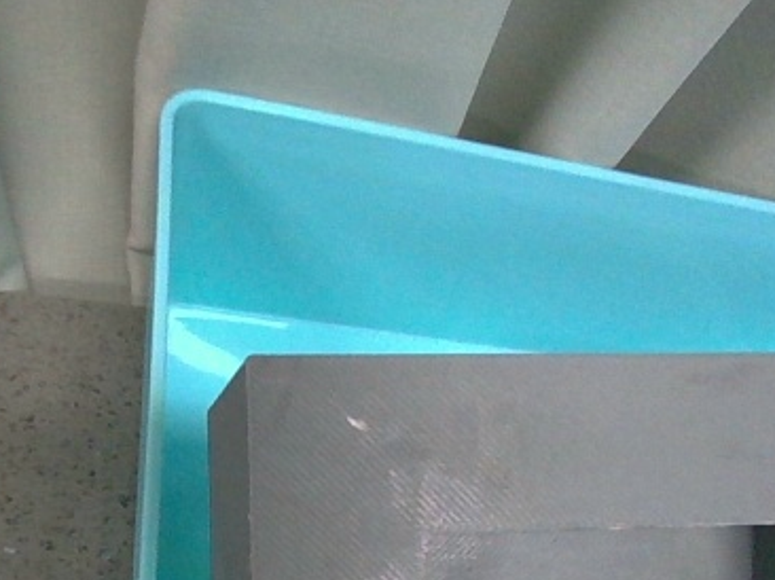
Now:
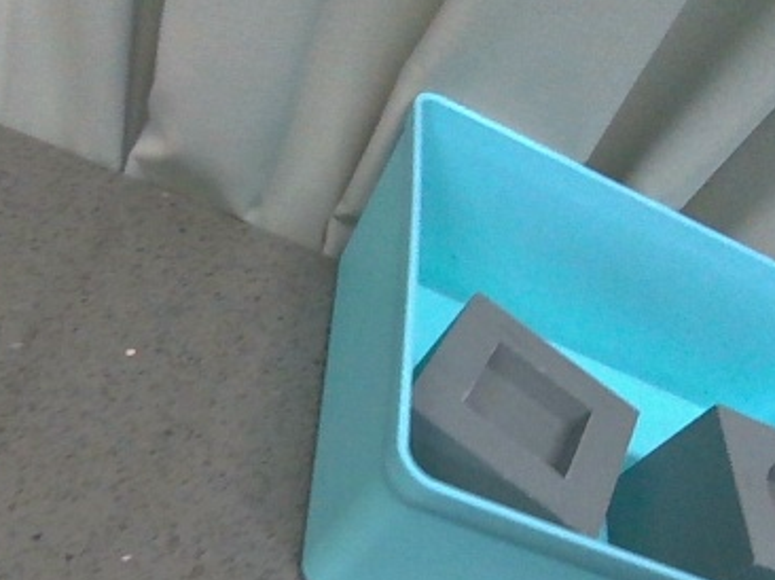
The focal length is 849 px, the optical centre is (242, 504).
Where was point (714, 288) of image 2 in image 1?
[684, 249]
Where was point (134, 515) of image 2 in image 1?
out of view
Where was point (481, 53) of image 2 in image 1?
[243, 26]
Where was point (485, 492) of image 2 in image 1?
out of view
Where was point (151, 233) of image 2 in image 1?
out of view
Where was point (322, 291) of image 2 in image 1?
[129, 372]
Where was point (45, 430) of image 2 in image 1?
out of view
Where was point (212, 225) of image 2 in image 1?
out of view
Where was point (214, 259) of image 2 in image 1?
out of view
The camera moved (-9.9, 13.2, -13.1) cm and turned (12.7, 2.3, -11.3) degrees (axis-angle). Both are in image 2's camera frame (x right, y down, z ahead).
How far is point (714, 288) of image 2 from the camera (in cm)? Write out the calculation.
Same point in image 1: (684, 249)
Lens distortion: small
Corrected for the turn = (684, 249) rotated by (-12.7, -2.3, 11.3) degrees = (651, 529)
Disparity in y = 529 - 288 = 241 px
Pixels from centre = 529 - 504 = 25 px
Depth = (focal length * move down - pixels from centre * move ahead) / disparity = (849 * 13.2 - 25 * (-13.1)) / 241 = (11206.8 - (-327.5)) / 241 = 11534.3 / 241 = 47.9 cm
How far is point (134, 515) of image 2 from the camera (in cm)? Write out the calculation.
Same point in image 1: out of view, so can't triangulate
Estimated depth ~ 34.8 cm
